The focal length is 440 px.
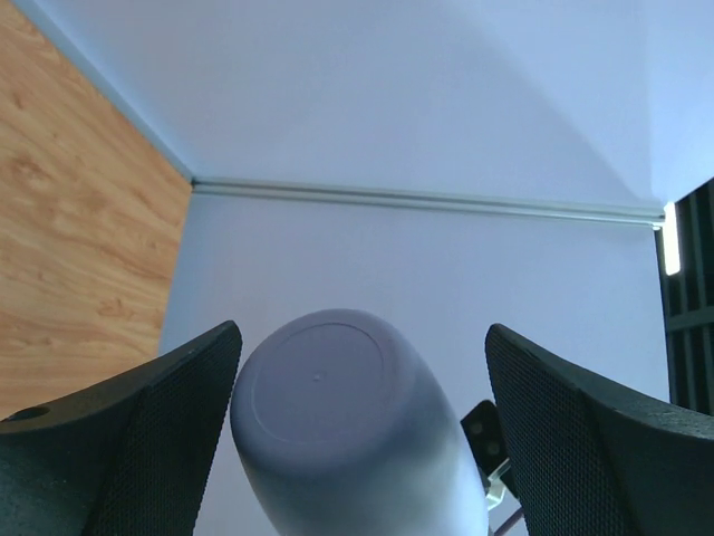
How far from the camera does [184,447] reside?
0.103 m

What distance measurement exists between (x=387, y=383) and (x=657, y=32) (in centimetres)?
53.1

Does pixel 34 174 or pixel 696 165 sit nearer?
pixel 34 174

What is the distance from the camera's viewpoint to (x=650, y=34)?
45.2 cm

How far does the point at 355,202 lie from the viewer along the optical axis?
0.897m

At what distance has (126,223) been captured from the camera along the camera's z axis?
2.190 feet

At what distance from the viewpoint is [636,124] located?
1.961ft

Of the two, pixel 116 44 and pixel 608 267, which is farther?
pixel 608 267

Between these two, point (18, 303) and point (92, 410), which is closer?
point (92, 410)

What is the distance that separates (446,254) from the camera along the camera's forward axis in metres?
0.864

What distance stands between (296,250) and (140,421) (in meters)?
0.811

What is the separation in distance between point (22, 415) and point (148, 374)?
0.086 feet

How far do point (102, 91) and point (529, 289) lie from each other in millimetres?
775

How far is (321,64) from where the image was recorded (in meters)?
0.545

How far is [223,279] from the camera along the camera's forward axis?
874 mm

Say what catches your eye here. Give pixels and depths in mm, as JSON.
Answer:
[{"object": "lavender cup", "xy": [334, 424], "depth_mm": 110}]

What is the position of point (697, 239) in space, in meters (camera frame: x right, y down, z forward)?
(1.797, -0.171, 2.319)

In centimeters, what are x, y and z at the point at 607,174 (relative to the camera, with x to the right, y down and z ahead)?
(41.4, -16.4, 73.6)
